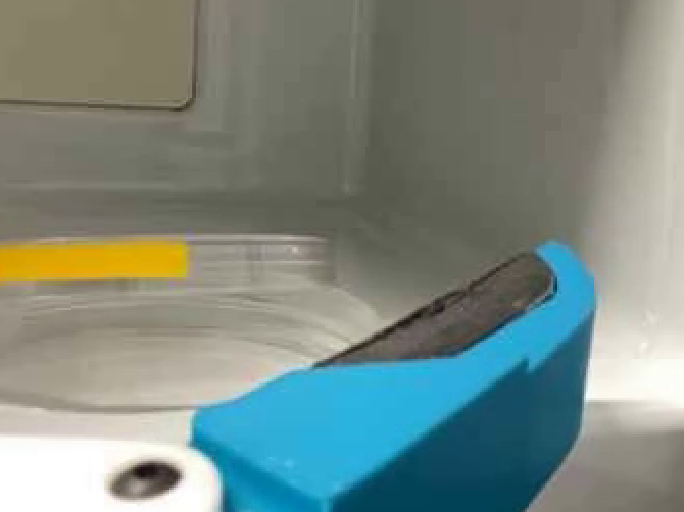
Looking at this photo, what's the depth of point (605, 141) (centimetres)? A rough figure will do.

about 25 cm

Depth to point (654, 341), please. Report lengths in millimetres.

about 221 mm

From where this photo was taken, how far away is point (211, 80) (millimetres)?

about 409 mm

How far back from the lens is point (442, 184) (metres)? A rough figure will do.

about 0.36 m

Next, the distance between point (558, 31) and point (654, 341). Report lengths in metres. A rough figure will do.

about 0.10 m

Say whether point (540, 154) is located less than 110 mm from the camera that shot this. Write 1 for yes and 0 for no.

0

